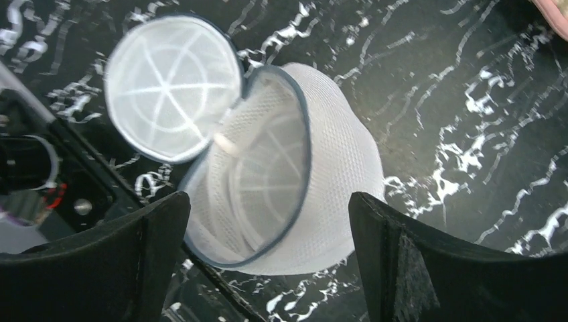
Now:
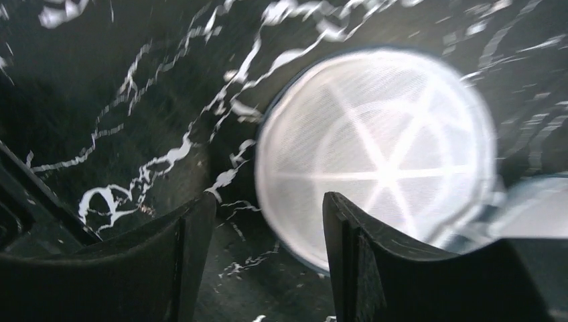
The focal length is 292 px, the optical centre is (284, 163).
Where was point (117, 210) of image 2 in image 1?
[155, 186]
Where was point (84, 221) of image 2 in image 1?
[139, 194]
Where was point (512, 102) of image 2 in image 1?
[389, 83]
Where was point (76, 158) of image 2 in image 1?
[133, 159]
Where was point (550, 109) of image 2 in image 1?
[421, 83]
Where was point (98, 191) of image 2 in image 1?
[144, 176]
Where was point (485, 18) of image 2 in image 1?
[355, 33]
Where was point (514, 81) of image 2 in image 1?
[387, 69]
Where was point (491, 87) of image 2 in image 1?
[370, 76]
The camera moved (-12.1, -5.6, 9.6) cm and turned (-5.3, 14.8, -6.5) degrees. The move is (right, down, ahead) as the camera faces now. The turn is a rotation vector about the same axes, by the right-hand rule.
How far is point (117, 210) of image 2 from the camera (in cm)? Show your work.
Same point in image 1: (155, 186)
Lens distortion: small
Corrected for the turn = (155, 186) rotated by (5.3, -14.8, 6.5) degrees = (50, 138)
Shift in y = 138 − 210 = -72 px
Pixels from centre = 138 − 163 = -25 px
Depth = (focal length × move down − pixels from centre × move ahead) ÷ shift = (292 × (-5.6) − (-25) × 9.6) ÷ (-72) = (-1635.2 − (-240)) ÷ (-72) = -1395.2 ÷ (-72) = 19.4 cm
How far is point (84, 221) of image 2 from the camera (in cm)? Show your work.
Same point in image 1: (139, 194)
Lens distortion: small
Corrected for the turn = (139, 194) rotated by (5.3, -14.8, 6.5) degrees = (28, 146)
Shift in y = 146 − 221 = -75 px
Pixels from centre = 146 − 163 = -17 px
Depth = (focal length × move down − pixels from centre × move ahead) ÷ shift = (292 × (-5.6) − (-17) × 9.6) ÷ (-75) = (-1635.2 − (-163.2)) ÷ (-75) = -1472 ÷ (-75) = 19.6 cm
